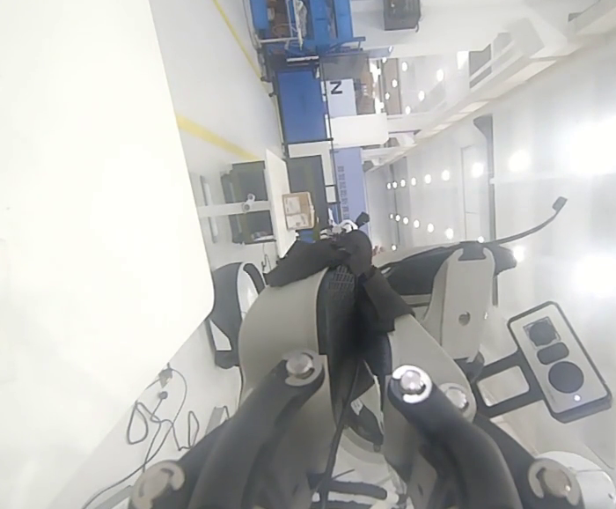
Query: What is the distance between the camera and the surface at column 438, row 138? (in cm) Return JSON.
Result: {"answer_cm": 722}
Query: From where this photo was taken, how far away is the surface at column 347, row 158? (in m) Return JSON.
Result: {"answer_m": 6.72}
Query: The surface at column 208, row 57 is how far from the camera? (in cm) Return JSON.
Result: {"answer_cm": 373}
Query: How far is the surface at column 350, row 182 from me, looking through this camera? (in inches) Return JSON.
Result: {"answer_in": 263}
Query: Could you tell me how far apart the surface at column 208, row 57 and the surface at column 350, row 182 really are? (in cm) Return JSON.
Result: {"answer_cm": 340}
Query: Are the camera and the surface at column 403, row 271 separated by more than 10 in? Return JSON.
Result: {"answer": false}
